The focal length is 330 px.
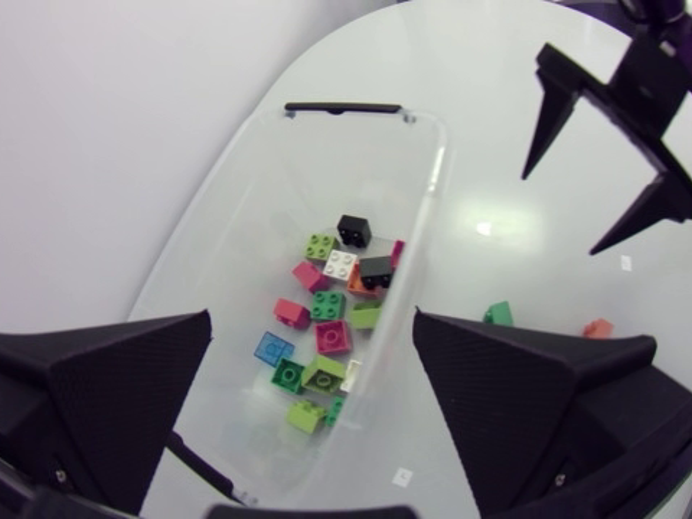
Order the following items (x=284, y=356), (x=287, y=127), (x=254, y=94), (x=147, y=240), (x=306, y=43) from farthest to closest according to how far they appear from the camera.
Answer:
(x=306, y=43) > (x=254, y=94) > (x=147, y=240) > (x=284, y=356) > (x=287, y=127)

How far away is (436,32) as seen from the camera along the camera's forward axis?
558 mm

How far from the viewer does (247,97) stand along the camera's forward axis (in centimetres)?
58.0

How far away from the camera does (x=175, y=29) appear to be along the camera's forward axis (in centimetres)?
39.0

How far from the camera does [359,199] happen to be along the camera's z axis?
0.35 meters

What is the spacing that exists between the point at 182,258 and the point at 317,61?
0.57m

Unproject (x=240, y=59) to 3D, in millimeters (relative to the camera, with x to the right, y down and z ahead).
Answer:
(-201, -393, 532)

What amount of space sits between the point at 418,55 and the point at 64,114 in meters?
0.62

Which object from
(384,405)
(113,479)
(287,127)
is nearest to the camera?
(113,479)

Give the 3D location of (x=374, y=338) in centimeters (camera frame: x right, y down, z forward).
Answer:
(1.5, 4.0, 16.4)

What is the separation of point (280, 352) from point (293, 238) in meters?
0.13

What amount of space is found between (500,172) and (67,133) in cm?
59.0

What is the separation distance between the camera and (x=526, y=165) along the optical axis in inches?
8.34

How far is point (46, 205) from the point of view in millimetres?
299

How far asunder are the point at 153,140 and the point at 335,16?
657 mm

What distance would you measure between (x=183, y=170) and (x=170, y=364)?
0.52m

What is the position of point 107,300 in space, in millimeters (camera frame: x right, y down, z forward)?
(-379, 74, 421)

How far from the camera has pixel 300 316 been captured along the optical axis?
1.117ft

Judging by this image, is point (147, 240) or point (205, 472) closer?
point (205, 472)

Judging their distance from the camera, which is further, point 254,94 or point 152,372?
point 254,94

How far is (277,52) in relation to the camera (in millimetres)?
612

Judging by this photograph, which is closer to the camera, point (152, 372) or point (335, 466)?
point (152, 372)

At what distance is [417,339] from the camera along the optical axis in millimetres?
106
